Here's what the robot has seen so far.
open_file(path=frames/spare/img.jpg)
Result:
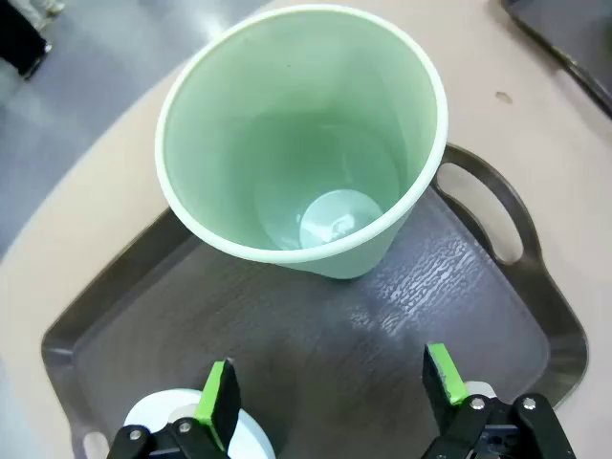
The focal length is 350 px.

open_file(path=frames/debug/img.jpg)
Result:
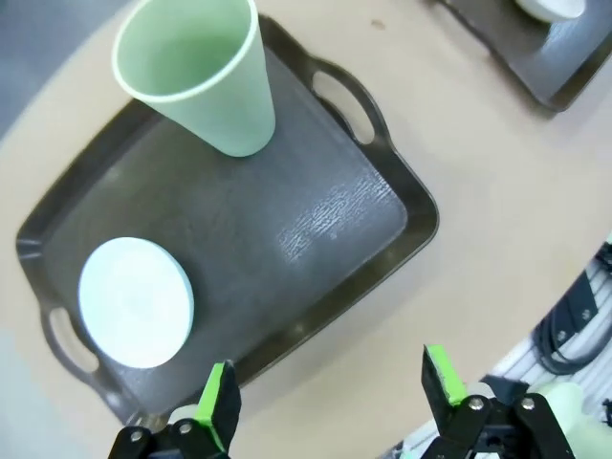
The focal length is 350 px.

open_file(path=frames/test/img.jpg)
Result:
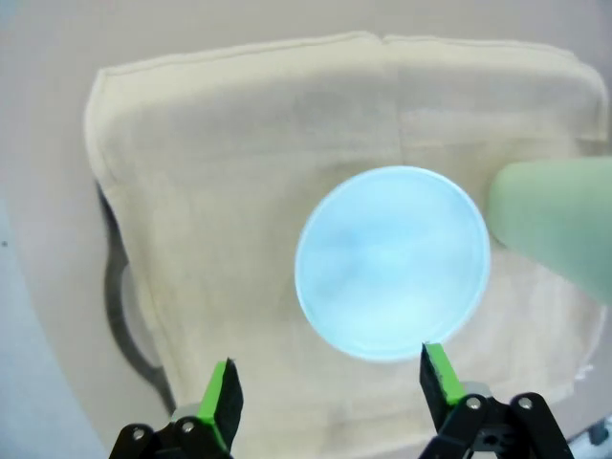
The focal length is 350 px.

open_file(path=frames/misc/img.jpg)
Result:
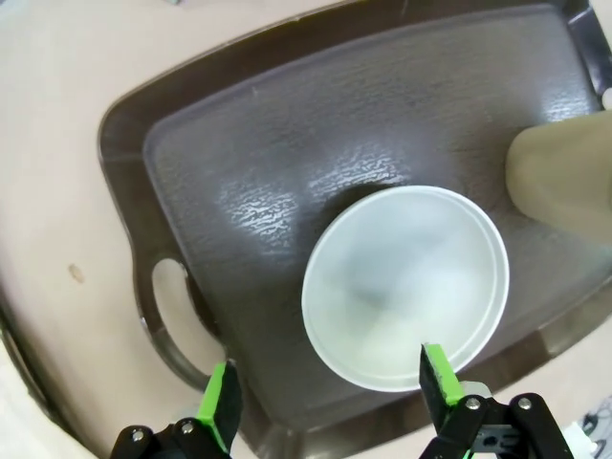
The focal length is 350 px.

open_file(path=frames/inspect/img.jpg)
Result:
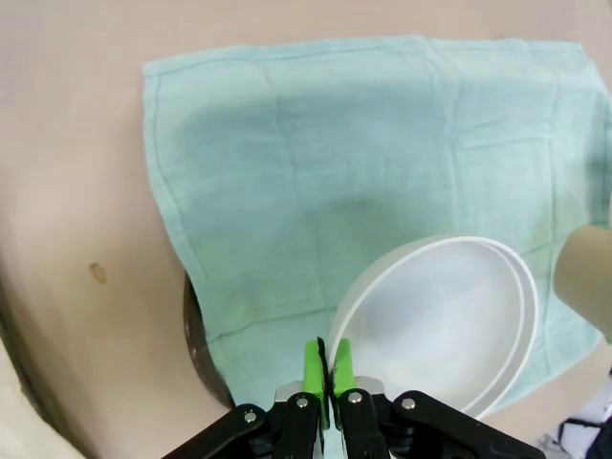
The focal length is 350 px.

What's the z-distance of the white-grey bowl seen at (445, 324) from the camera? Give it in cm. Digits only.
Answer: 17.1
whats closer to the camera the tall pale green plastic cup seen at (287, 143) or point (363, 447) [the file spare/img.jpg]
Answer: tall pale green plastic cup seen at (287, 143)
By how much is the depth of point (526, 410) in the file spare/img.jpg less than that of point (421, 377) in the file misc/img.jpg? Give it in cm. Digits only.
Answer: 4.9
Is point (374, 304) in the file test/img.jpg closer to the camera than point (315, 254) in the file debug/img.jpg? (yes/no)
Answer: Yes.
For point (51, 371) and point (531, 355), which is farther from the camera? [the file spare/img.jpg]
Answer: point (51, 371)
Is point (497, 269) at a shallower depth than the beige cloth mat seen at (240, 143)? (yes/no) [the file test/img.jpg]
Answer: No.
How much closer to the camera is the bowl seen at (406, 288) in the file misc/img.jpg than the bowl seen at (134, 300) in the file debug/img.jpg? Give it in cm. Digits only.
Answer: 4.9
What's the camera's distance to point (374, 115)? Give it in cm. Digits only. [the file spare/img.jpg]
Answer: 14.9
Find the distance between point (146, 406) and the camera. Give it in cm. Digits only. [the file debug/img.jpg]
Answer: 30.4
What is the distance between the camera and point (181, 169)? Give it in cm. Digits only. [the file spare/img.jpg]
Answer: 11.2
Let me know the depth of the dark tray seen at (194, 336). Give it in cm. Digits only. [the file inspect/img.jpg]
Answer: 22.8
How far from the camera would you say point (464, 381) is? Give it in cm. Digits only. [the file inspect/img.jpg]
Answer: 17.0
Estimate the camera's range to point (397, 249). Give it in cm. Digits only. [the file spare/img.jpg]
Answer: 24.2
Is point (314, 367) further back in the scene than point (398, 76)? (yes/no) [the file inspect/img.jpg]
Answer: No.
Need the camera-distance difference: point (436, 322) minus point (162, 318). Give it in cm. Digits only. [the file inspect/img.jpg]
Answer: -4.9
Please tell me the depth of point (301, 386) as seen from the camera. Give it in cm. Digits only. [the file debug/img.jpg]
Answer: 32.1
